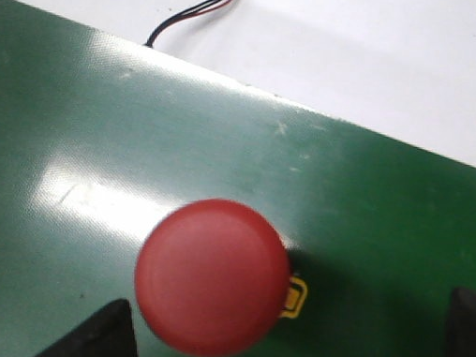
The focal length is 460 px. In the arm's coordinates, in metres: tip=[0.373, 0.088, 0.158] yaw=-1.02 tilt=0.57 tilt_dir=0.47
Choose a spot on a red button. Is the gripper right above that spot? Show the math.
Red button: pixel (213, 275)
Spot straight below the gripper: (288, 320)
Offset right in the image ≈ -0.019 m
Offset up in the image ≈ 0.013 m
Image right, in the arm's axes = (cos(yaw), sin(yaw)) = (cos(-1.02), sin(-1.02)) = (0.523, -0.852)
Image up, in the arm's axes = (-sin(yaw), cos(yaw)) = (0.852, 0.523)
Move = offset right × image right + offset up × image up = -0.019 × (0.523, -0.852) + 0.013 × (0.852, 0.523) = (0.001, 0.023) m
Target = tip + move = (0.373, 0.088) + (0.001, 0.023) = (0.374, 0.111) m
Length of the move = √(0.001² + 0.023²) = 0.023 m
Lined up (within 0.02 m)? 0.023 ≥ 0.02, so no
